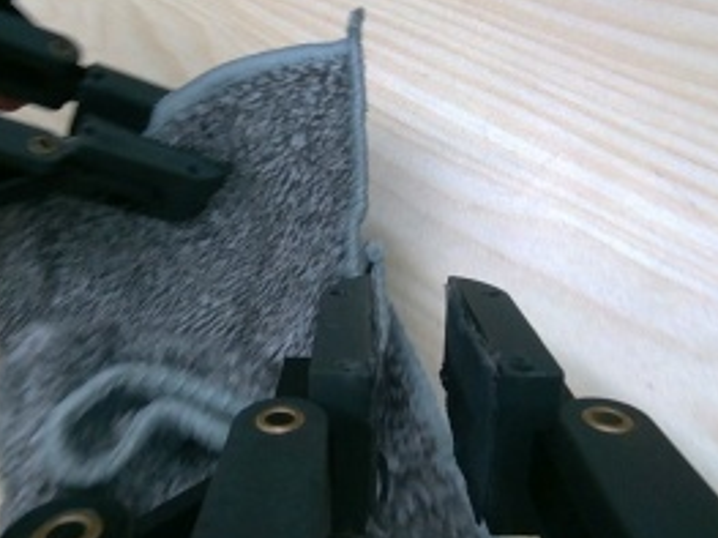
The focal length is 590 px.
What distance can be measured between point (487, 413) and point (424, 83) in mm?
153

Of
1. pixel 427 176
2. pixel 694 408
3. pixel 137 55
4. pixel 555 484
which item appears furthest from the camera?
pixel 137 55

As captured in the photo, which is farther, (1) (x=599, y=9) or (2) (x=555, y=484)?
(1) (x=599, y=9)

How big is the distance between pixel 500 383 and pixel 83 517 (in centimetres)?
5.0

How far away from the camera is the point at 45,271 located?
0.549 feet

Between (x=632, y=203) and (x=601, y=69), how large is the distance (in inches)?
2.03

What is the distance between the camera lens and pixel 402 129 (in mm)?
200

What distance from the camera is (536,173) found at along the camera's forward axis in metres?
0.182

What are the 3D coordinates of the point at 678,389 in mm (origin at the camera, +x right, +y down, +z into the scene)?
(80, 30, 147)

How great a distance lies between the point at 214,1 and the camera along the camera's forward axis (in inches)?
9.87

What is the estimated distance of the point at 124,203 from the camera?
0.161 metres

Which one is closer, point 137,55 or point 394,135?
point 394,135

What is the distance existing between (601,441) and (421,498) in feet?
0.210

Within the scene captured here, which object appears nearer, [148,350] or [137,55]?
[148,350]

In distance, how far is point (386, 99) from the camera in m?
0.207

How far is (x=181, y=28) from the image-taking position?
247 millimetres

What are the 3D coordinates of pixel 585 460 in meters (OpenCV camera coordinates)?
(0.025, 0.021, 0.065)

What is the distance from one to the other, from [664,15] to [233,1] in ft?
0.537

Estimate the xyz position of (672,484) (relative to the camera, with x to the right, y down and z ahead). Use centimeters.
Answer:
(3.2, 2.2, 6.0)

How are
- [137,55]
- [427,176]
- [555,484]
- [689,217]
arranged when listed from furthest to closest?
[137,55] → [427,176] → [689,217] → [555,484]

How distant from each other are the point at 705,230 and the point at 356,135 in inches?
3.94

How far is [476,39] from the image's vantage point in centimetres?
21.1

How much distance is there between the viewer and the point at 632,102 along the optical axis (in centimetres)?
18.7
